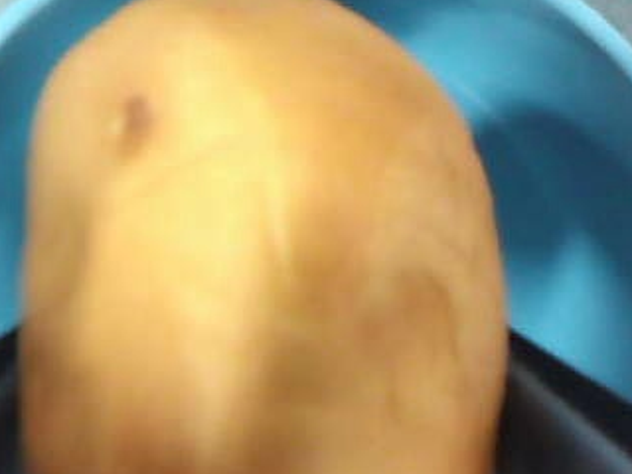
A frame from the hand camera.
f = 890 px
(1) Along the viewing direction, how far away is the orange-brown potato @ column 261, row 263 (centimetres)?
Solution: About 8.2cm
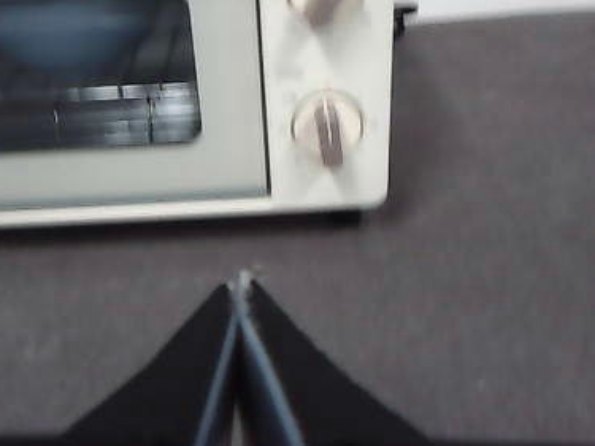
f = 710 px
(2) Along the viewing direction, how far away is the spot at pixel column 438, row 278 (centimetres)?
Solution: About 38.6cm
